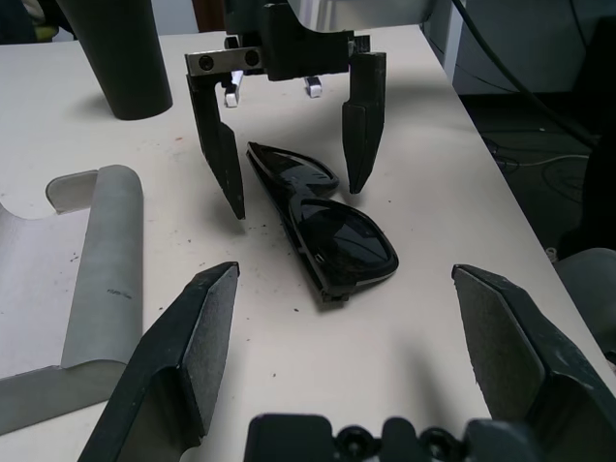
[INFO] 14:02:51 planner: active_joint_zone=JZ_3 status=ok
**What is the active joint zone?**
The active joint zone is JZ_3.

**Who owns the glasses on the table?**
The photo doesn't show who owns them, so I can't tell.

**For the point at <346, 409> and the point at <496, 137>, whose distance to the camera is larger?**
The point at <496, 137>.

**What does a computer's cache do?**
It keeps frequently used data close at hand so it can be accessed faster.

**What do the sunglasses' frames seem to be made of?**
The frames look like they're made of glossy plastic.

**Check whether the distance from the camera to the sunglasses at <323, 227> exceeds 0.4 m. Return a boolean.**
False

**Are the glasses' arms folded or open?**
Folded

